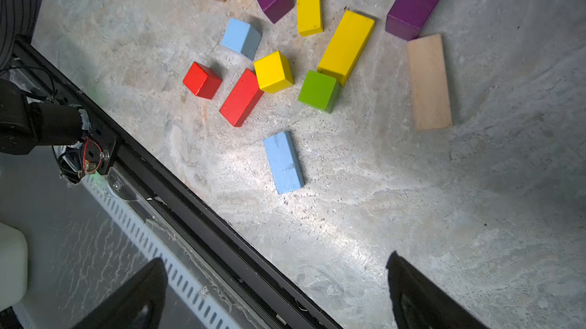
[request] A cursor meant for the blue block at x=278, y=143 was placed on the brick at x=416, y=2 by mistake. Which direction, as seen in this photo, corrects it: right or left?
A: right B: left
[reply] B: left
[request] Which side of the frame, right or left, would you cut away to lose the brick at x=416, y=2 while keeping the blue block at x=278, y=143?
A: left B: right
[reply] B: right
